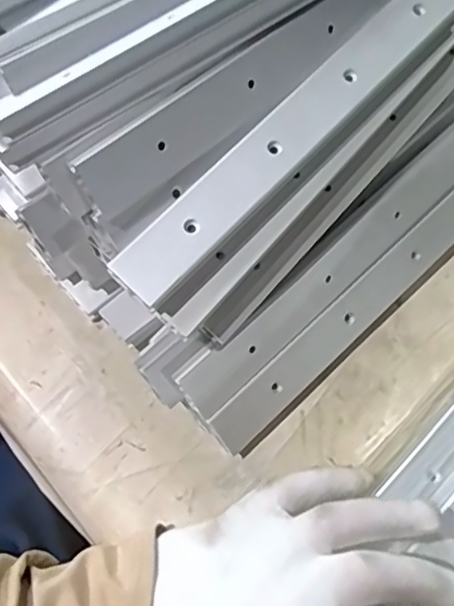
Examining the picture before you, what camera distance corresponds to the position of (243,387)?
335 millimetres

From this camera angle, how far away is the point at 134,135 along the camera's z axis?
0.938ft

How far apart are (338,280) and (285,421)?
8.5 cm

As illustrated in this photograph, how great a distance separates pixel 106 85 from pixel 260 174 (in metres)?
0.084

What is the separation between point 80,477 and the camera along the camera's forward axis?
1.112 ft

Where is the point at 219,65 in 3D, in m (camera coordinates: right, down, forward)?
(-0.004, -0.116, 0.307)

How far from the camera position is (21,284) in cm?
37.0

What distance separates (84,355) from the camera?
0.362 metres

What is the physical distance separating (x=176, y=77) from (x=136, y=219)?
0.229ft

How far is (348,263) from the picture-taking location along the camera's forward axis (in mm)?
354

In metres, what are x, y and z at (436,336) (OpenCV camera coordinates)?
(0.125, 0.020, 0.381)

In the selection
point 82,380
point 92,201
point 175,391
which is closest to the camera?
point 92,201

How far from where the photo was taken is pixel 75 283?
364 mm

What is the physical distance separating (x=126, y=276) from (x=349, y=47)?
16.9 centimetres

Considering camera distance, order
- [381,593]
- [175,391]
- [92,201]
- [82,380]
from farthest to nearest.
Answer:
[82,380], [175,391], [92,201], [381,593]

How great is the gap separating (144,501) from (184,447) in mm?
36

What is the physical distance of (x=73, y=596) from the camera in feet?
0.935

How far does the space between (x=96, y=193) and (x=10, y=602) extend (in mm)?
188

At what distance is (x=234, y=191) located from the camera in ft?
0.999

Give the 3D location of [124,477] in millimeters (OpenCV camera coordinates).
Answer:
(-56, 95, 338)

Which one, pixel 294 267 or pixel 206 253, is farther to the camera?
pixel 294 267

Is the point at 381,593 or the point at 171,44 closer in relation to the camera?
the point at 381,593

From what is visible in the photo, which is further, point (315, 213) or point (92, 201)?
point (315, 213)
